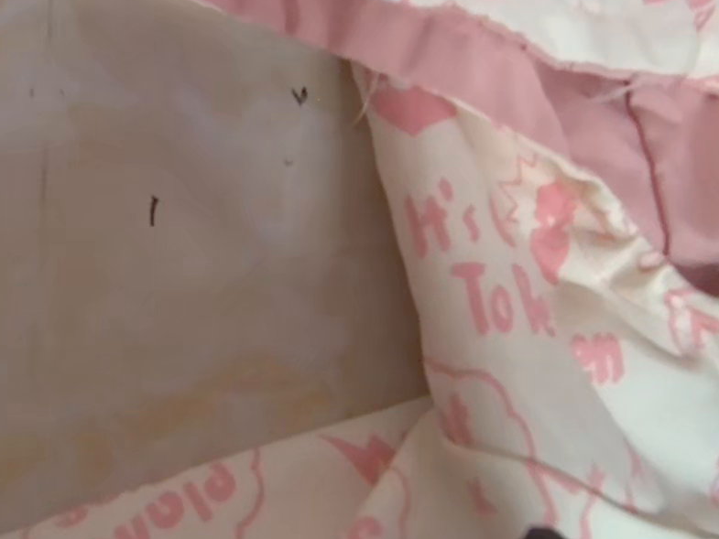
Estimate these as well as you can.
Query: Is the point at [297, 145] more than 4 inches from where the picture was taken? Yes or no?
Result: Yes
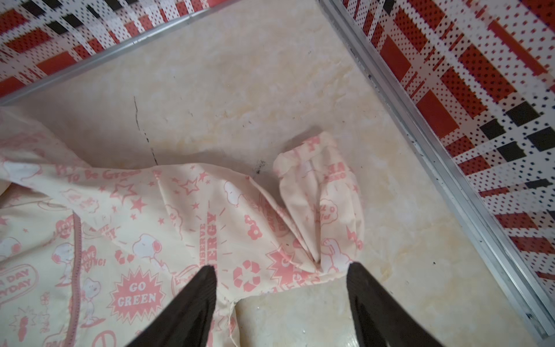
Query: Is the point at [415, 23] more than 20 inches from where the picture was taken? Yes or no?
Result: No
